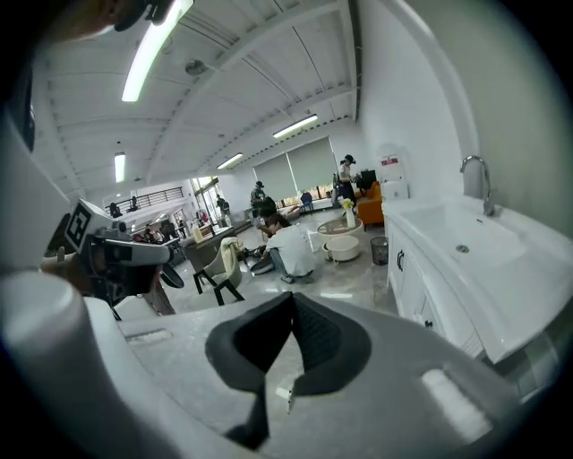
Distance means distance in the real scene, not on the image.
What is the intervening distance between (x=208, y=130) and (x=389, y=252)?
3821 mm

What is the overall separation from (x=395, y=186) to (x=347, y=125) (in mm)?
3739

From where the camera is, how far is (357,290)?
3.939ft

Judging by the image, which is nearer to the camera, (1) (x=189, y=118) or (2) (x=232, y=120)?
(1) (x=189, y=118)

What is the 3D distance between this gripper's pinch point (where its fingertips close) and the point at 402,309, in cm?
97.7

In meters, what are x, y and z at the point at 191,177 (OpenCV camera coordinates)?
(-3.426, -1.663, 3.946)

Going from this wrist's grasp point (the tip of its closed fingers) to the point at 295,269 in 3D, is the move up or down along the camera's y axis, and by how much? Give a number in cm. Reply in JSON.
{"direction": "down", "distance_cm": 41.6}

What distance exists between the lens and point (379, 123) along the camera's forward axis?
68.88 inches

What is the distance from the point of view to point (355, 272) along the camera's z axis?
144.2 cm

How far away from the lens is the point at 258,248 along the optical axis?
2727 millimetres

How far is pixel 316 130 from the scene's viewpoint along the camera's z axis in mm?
4150

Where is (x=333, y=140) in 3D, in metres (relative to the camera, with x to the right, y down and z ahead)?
(1.496, -2.939, 4.086)

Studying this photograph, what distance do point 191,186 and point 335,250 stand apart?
231.78 inches

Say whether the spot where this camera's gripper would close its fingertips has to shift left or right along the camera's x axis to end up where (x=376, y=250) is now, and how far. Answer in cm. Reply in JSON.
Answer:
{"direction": "right", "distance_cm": 101.2}

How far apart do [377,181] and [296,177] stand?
2877 millimetres

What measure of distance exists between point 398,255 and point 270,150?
5505mm

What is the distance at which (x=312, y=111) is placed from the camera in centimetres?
296.6

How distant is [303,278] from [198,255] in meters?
1.50

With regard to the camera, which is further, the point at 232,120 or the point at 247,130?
the point at 247,130

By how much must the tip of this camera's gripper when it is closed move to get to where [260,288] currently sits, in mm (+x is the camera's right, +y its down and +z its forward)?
(-374, 769, 1565)

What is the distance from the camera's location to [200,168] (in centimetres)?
415.0

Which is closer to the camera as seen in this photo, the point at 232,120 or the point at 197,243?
the point at 197,243

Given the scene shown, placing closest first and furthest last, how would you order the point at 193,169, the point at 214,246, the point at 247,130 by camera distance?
the point at 214,246 → the point at 247,130 → the point at 193,169

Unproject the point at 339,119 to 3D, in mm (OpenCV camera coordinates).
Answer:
(1681, -3585, 3732)

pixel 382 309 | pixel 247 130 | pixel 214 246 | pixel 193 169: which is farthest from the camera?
pixel 193 169

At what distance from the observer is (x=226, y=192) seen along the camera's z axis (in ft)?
21.04

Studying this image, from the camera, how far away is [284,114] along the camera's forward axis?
2536mm
